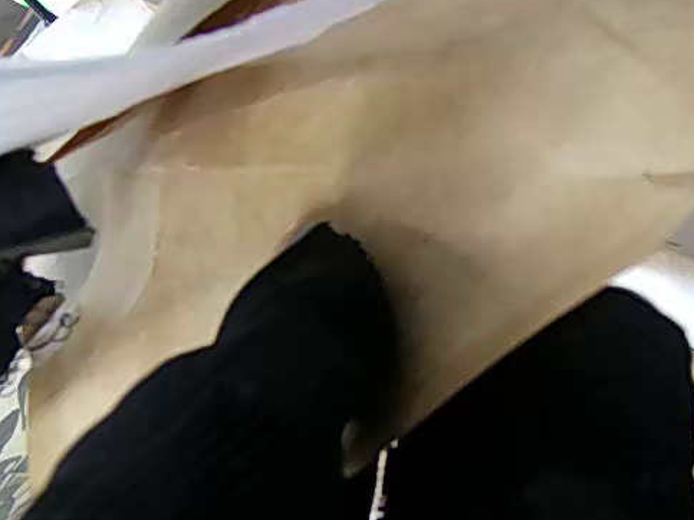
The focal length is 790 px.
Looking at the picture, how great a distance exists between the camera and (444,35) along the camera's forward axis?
12.3 centimetres

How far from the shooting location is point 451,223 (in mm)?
114

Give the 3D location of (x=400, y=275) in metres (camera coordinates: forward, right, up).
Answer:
(0.117, 0.008, -0.002)

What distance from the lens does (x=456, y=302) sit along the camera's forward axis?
0.110 metres

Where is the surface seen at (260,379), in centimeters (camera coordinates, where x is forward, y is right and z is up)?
(7.8, -0.8, -1.2)

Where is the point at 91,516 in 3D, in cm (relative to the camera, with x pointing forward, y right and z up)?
(6.4, -2.0, -2.1)

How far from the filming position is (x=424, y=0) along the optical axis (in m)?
0.126

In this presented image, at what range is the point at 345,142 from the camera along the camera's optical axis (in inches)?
5.16

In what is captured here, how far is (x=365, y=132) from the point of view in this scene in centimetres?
12.9

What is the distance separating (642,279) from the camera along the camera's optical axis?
1.790ft

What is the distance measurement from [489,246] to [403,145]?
0.96 inches

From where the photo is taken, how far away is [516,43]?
11.4cm

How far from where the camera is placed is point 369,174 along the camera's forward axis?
0.414ft

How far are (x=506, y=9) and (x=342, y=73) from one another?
0.100ft
